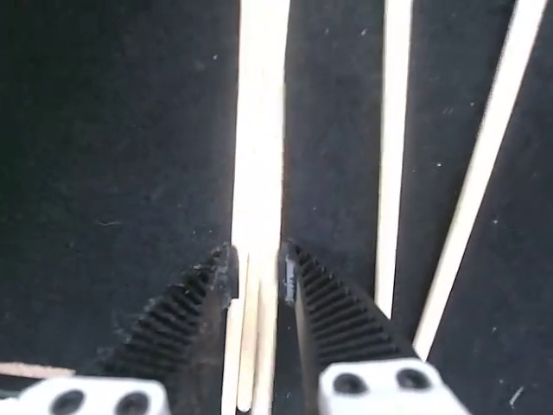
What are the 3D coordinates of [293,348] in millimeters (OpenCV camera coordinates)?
(8, 52, 138)

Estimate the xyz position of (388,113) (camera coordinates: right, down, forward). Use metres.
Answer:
(0.033, -0.025, 0.112)

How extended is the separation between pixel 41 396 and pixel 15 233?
0.064 metres

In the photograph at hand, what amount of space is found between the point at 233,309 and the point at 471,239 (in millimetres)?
82

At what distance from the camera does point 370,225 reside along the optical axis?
12.5 cm

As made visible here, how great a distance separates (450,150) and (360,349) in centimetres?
6.6

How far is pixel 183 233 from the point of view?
0.122 meters

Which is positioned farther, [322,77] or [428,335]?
[428,335]

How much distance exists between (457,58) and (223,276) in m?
0.089

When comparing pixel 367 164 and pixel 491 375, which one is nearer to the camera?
pixel 367 164

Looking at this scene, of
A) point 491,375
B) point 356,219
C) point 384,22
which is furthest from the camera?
point 491,375

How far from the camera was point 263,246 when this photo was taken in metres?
0.124

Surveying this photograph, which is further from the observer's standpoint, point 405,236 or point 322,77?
point 405,236

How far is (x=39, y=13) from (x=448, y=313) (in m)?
0.154

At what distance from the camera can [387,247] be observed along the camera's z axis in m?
0.129

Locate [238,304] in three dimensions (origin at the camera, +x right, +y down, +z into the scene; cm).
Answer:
(-1.1, 3.4, 12.9)

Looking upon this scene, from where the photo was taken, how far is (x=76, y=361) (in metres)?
0.137

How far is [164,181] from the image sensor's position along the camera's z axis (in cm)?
11.5

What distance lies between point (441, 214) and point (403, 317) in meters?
0.041

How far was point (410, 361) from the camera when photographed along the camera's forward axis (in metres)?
0.079

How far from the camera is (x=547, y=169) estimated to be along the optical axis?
12.2cm

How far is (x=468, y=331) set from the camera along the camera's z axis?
145 millimetres

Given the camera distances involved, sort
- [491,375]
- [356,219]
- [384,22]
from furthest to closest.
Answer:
[491,375] > [356,219] > [384,22]
